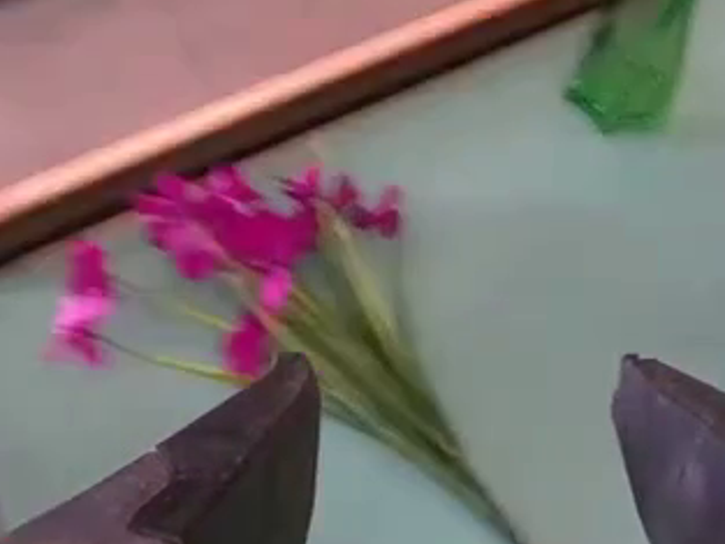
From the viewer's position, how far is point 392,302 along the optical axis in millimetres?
384

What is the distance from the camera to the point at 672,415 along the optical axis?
0.086 m

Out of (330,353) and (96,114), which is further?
(96,114)

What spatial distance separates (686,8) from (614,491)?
0.789 feet

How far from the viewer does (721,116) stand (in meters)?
0.433

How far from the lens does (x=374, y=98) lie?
0.432 metres

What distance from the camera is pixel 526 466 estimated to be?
1.151 ft

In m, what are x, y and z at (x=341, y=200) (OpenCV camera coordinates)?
(-0.010, -0.037, 0.388)

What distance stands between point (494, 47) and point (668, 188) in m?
0.133

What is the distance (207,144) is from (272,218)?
0.079 m

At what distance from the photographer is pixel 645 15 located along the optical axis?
0.369 m

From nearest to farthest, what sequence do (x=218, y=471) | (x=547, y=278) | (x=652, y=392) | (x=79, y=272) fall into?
1. (x=218, y=471)
2. (x=652, y=392)
3. (x=79, y=272)
4. (x=547, y=278)

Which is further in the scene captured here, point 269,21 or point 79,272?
point 269,21

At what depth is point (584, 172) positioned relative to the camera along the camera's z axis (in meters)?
0.416

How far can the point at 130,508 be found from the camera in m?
0.065

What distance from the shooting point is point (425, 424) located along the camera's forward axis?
34.6cm

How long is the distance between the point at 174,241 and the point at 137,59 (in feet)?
4.333

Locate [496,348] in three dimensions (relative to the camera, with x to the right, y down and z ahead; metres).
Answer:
(0.068, 0.038, 0.375)

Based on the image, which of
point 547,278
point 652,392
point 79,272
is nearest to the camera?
point 652,392

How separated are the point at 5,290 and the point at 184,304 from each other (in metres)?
0.089

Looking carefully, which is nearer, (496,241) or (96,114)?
(496,241)

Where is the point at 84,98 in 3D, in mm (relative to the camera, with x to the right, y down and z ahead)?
(-544, -342, 1496)
